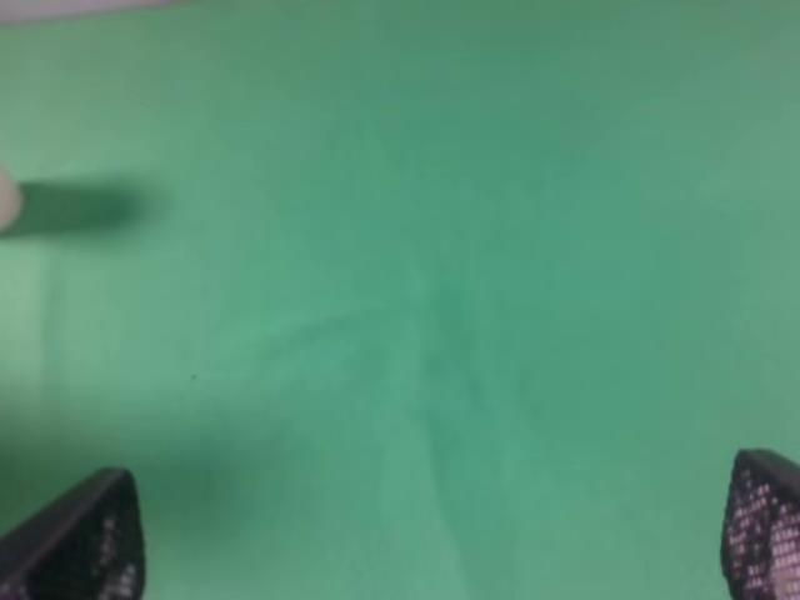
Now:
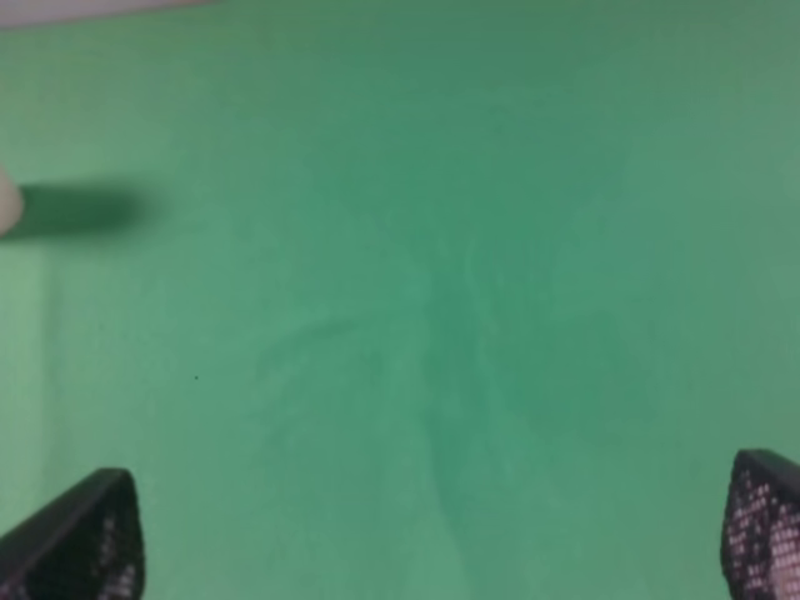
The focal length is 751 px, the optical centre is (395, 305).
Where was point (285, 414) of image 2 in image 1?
[285, 414]
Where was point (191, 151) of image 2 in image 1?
[191, 149]
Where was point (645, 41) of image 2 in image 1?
[647, 40]
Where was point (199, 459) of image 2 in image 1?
[198, 458]
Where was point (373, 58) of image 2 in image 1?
[373, 55]
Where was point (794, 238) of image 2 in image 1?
[796, 238]
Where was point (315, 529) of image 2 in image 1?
[314, 529]
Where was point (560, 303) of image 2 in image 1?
[561, 303]
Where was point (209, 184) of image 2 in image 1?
[209, 182]
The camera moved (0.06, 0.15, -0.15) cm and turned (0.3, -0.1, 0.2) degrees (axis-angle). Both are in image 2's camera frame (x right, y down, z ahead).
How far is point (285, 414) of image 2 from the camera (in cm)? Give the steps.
Match in image 1: (285, 414)
Lens distortion: small
With the camera's turn undone = (285, 414) rotated by (-0.3, 0.1, -0.2) degrees = (287, 418)
Shift in y = 418 - 414 = 4 px, too small to triangulate
Estimated depth ≈ 38.9 cm
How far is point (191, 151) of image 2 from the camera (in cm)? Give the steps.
Match in image 1: (191, 149)
Lens distortion: small
With the camera's turn undone = (191, 149) rotated by (-0.3, 0.1, -0.2) degrees = (192, 154)
Shift in y = 154 - 151 = 3 px, too small to triangulate
Estimated depth ≈ 52.0 cm
